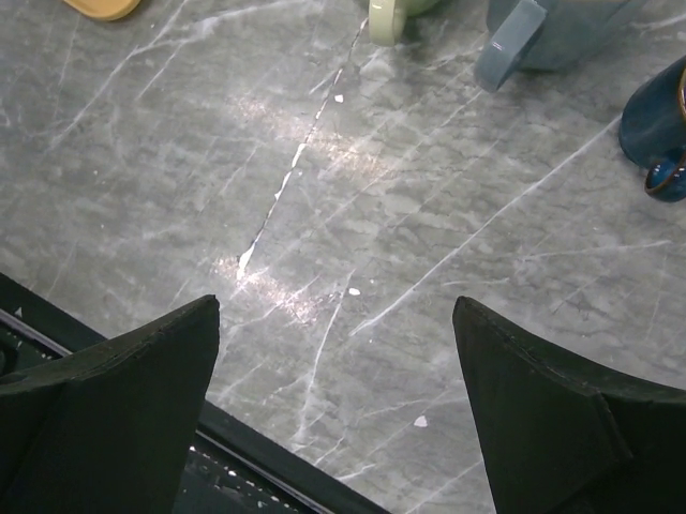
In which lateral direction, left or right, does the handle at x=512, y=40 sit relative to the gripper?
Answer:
right
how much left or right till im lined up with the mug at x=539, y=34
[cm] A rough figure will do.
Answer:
right: 10 centimetres
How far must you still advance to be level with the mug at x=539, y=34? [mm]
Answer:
138 millimetres
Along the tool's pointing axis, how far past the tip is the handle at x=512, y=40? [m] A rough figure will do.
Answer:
0.12 metres
